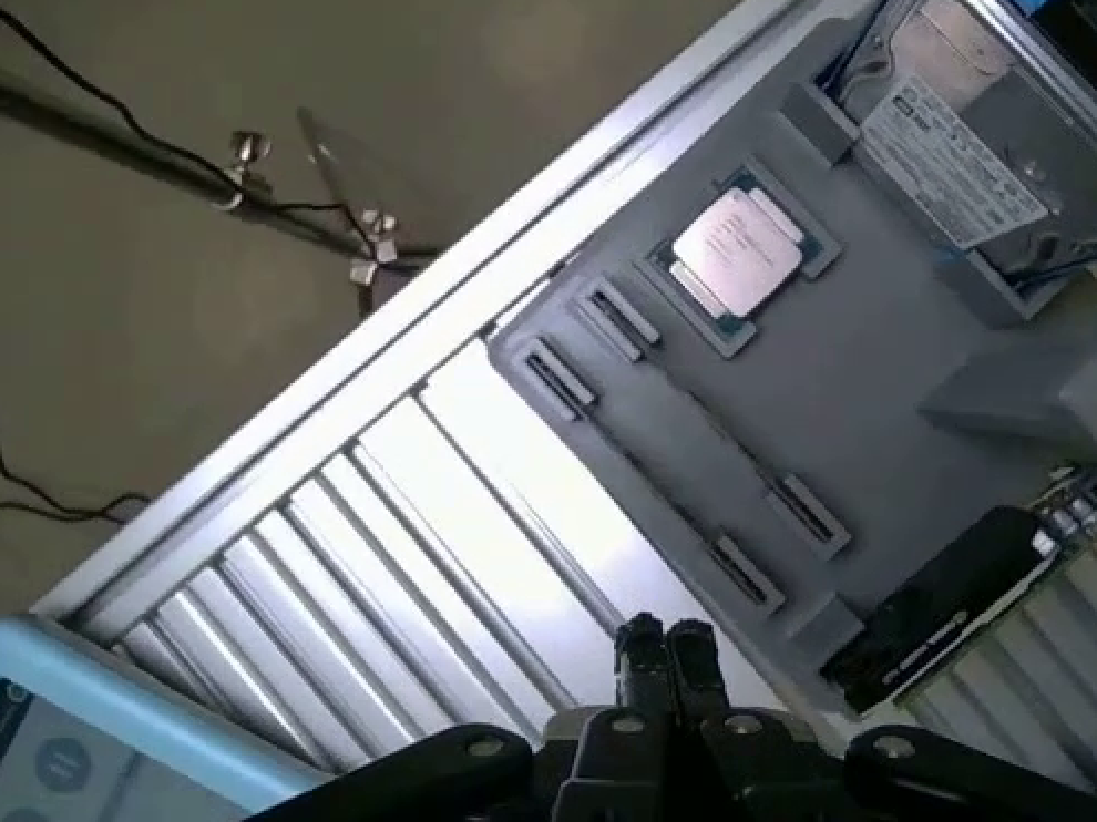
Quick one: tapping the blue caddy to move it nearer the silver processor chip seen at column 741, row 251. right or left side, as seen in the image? right
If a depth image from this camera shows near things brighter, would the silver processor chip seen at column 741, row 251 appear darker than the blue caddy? yes
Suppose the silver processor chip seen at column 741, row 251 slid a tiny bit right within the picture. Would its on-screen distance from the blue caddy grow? no
